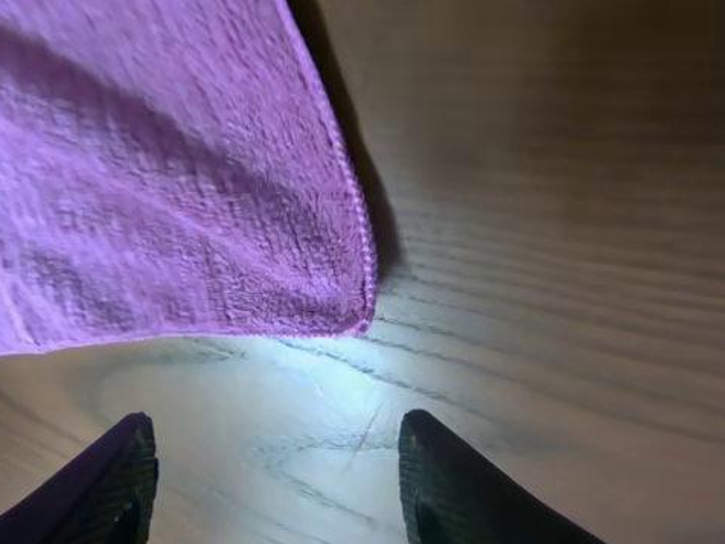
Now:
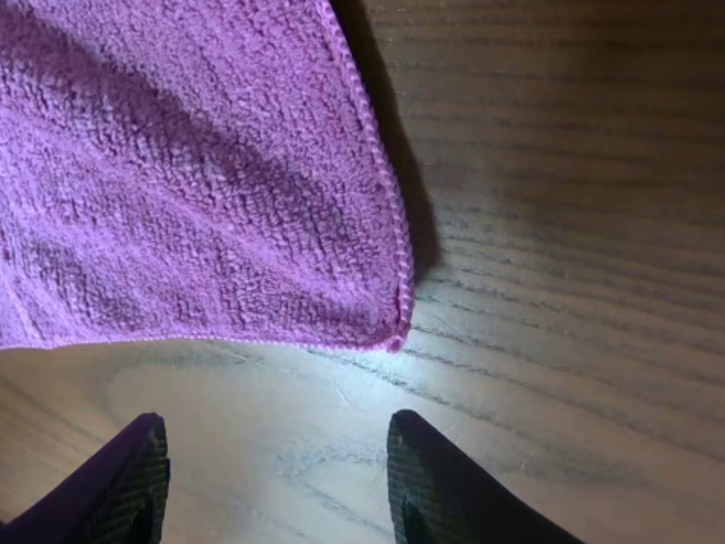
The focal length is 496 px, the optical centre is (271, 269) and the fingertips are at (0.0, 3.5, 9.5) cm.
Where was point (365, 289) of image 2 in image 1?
[336, 284]
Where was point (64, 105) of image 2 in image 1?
[73, 124]
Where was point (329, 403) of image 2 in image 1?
[305, 392]
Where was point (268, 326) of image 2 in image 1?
[251, 321]
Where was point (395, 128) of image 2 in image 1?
[359, 145]
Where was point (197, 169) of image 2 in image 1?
[190, 180]
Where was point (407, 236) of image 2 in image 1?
[371, 235]
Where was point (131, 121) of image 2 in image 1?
[132, 138]
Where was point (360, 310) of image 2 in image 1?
[332, 303]
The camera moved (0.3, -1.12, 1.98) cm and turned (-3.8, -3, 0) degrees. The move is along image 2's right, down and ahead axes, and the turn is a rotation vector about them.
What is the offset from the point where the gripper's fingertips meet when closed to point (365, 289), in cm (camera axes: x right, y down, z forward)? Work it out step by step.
Match in image 1: (336, 284)
Lens distortion: small
Corrected for the turn = (336, 284) rotated by (3.8, 3, 0) degrees = (363, 251)
Shift in y = 251 - 289 = -38 px
Pixels from centre = 251 - 269 = -18 px
Depth = (focal length * move down - pixels from centre * move ahead) / shift = (496 * (-1.12) - (-18) * 1.98) / (-38) = (-555.52 - (-35.64)) / (-38) = -519.88 / (-38) = 13.7 cm
Right of the camera = (x - centre x) * depth / focal length = (365 - 271) * 13.7 / 496 = 2.6 cm
Down from the camera = (y - centre y) * depth / focal length = (289 - 269) * 13.7 / 496 = 0.6 cm
From the fingertips = (right, down, depth) - fingertips = (2.6, 0.6, 13.7) - (0.0, 3.5, 9.5) = (2.6, -2.9, 4.2) cm
If I closed now, would that point be between the fingertips? no
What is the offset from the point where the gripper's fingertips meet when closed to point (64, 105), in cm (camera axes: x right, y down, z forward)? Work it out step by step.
Match in image 1: (73, 124)
Lens distortion: small
Corrected for the turn = (73, 124) rotated by (3.8, 3, 0) degrees = (99, 91)
Shift in x = 99 - 64 = 35 px
Pixels from centre = 99 - 271 = -172 px
Depth = (focal length * move right - pixels from centre * move ahead) / shift = (496 * 0.3 - (-172) * 1.98) / 35 = (148.8 - (-340.56)) / 35 = 489.36 / 35 = 14.0 cm
Right of the camera = (x - centre x) * depth / focal length = (64 - 271) * 14.0 / 496 = -5.8 cm
Down from the camera = (y - centre y) * depth / focal length = (105 - 269) * 14.0 / 496 = -4.6 cm
From the fingertips = (right, down, depth) - fingertips = (-5.8, -4.6, 14.0) - (0.0, 3.5, 9.5) = (-5.8, -8.1, 4.5) cm
If I closed now, would that point be between the fingertips? no
